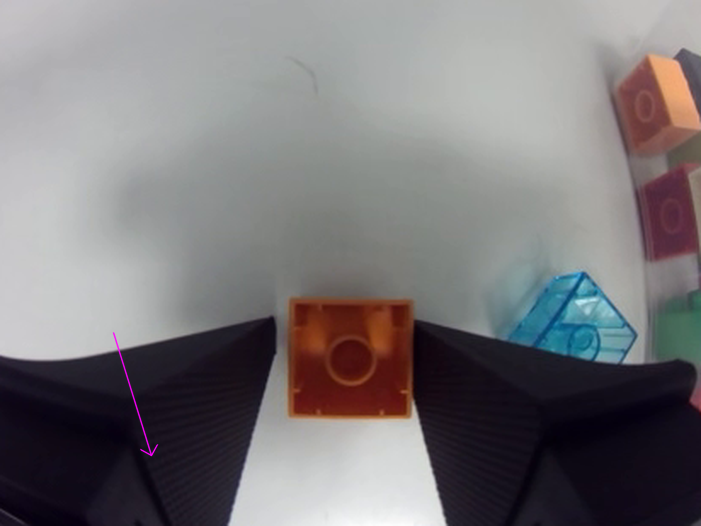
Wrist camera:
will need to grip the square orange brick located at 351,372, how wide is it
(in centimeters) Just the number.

3.8

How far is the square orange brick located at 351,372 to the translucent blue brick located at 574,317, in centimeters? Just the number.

6.9

